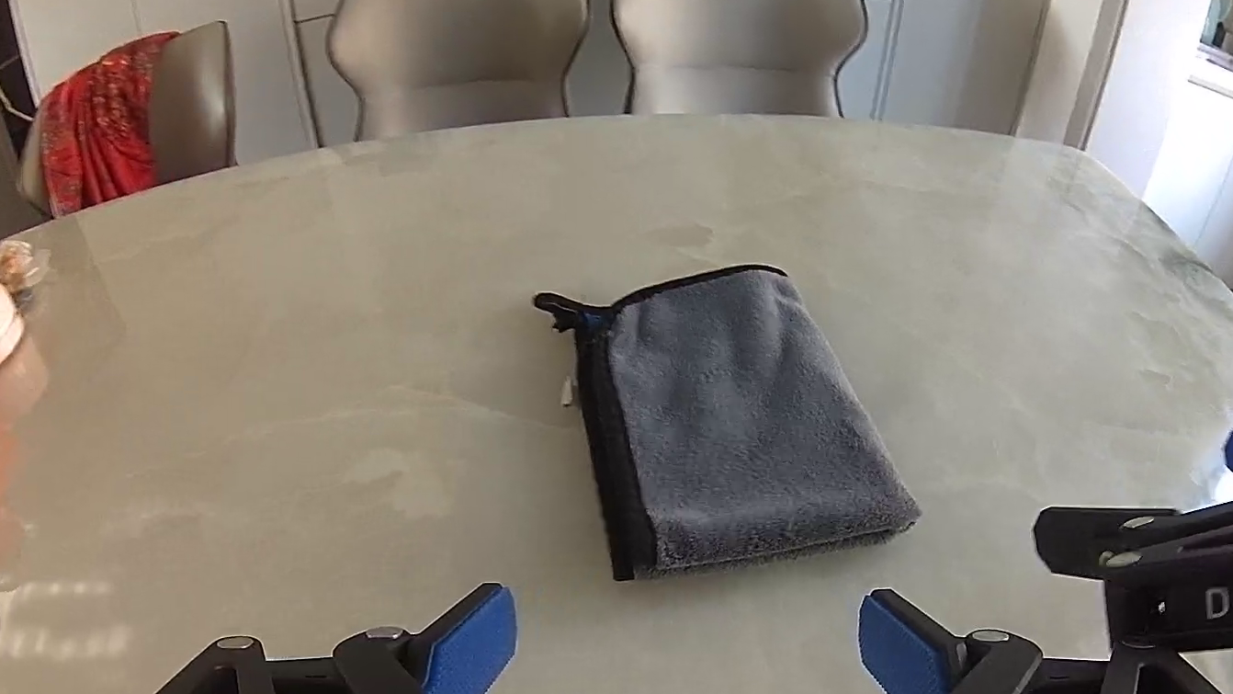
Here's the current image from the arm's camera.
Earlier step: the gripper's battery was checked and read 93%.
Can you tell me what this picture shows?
A grey cloth with black edging lies folded on a shiny, marble-patterned table, with chairs behind it and gripper jaws along the bottom edge.
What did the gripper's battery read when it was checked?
The gripper's battery read 93%.
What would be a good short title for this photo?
Folded cloth on a glossy table
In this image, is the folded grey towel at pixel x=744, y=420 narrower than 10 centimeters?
no
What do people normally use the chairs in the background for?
They are normally used for sitting on, such as at a meal.
